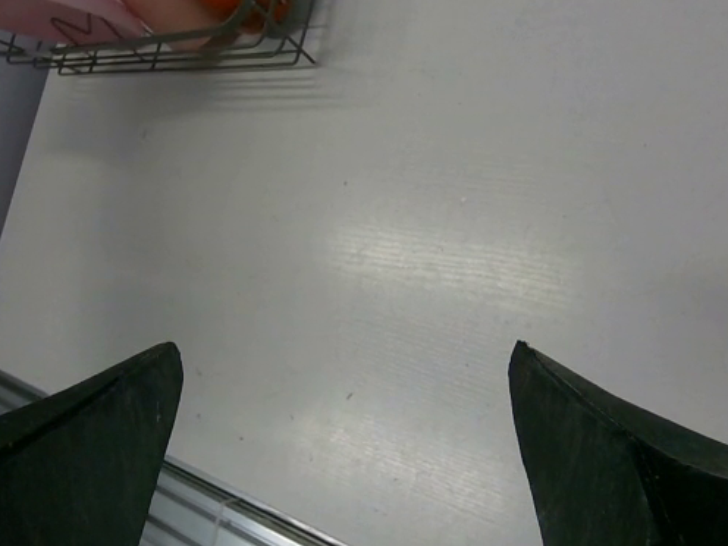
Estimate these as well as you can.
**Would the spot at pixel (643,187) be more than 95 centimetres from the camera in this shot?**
nope

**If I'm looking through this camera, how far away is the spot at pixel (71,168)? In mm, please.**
Close to 691 millimetres.

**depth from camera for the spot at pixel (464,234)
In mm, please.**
About 440 millimetres from the camera.

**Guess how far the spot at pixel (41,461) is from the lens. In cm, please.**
Approximately 8.5 centimetres.

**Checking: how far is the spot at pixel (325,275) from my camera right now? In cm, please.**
About 49.2 centimetres.

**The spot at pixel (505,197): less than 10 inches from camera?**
nope

